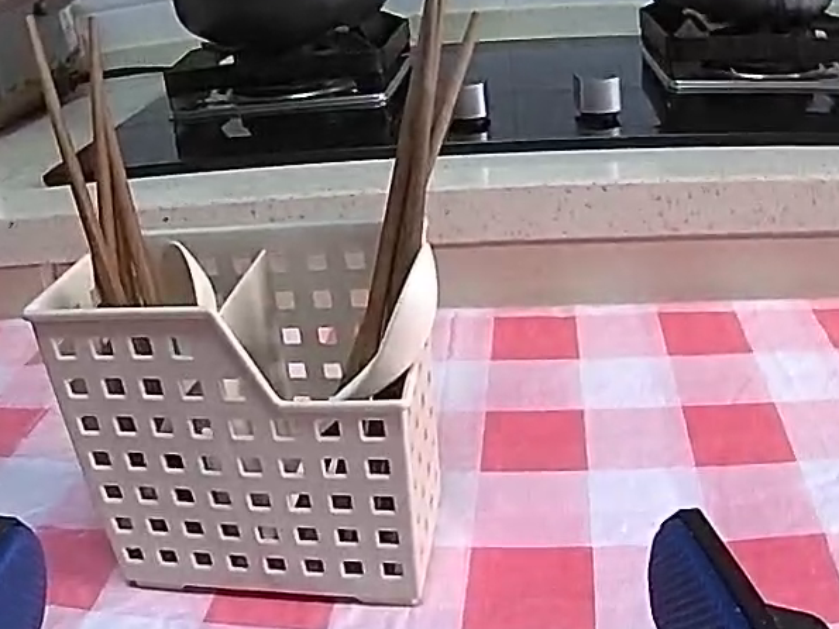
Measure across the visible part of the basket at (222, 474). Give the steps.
Real size ≈ 16.0 cm
Edges: (222, 233), (246, 590)
Size in pixels = √((246 - 222)² + (590 - 233)²) = 358 px
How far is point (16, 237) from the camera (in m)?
0.64
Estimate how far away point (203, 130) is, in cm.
77.8
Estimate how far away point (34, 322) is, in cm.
32.8
